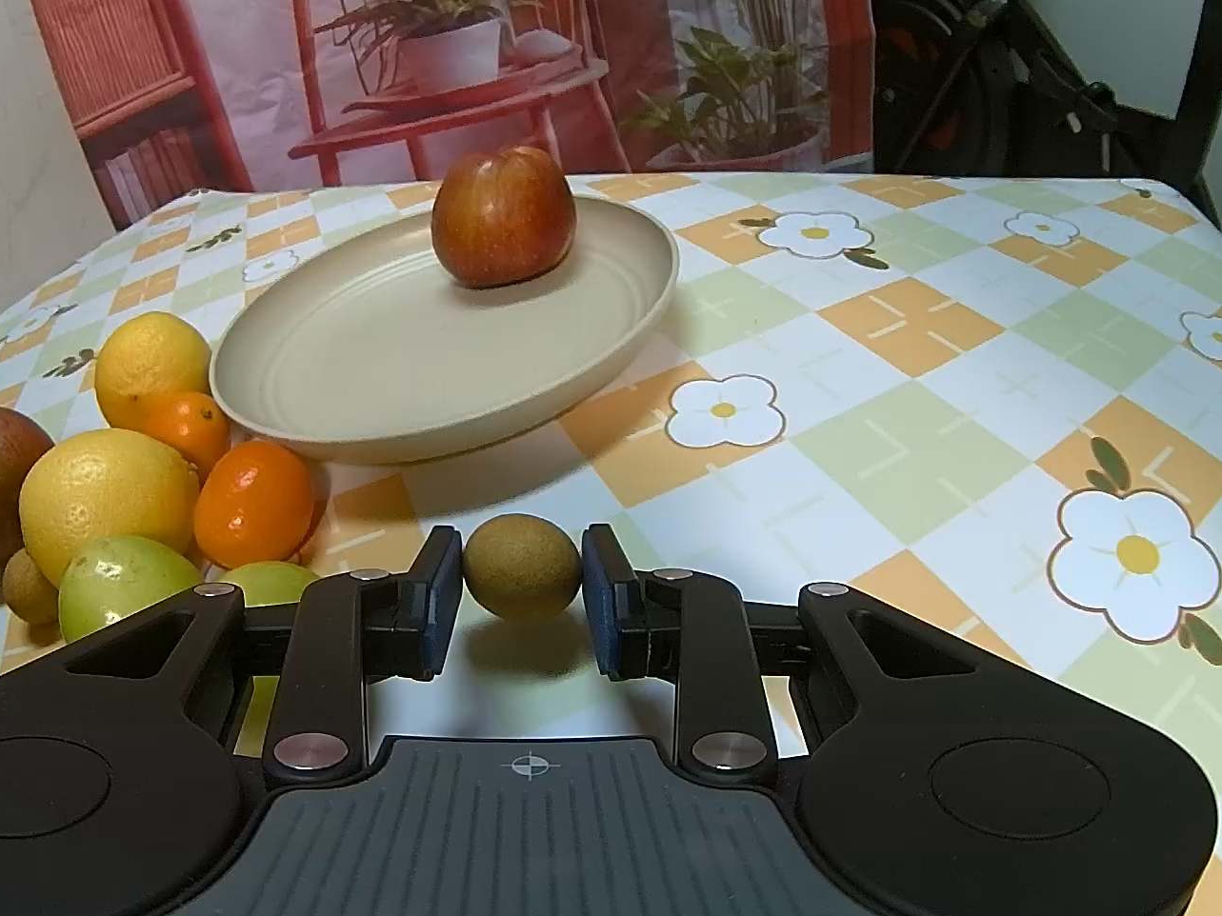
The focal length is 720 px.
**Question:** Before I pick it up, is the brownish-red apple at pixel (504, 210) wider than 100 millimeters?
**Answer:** no

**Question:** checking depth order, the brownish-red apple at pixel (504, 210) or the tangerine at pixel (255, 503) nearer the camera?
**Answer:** Going with the tangerine.

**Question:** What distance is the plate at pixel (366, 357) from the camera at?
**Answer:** 300 millimeters from the camera.

